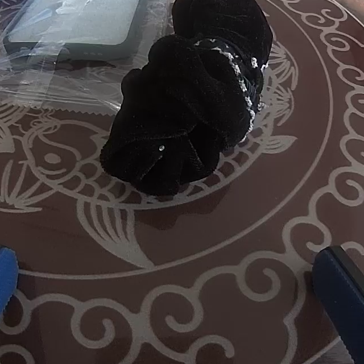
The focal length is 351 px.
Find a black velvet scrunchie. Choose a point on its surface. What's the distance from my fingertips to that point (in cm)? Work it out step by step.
Where the fingertips would meet: pixel (163, 242), depth ~ 12.9 cm
Black velvet scrunchie: pixel (191, 105), depth ~ 9.3 cm
Ahead = object depth - fingertip depth = 9.3 - 12.9 = -3.6 cm
Right of the fingertips ~ 0.7 cm
Down from the fingertips ~ -4.8 cm
Distance = sqrt(ahead**2 + right**2 + down**2) = sqrt((-3.6)**2 + 0.7**2 + (-4.8)**2) = 6.0 cm
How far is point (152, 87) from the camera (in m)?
0.10
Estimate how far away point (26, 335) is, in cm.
10.3
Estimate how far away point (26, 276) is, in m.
0.12
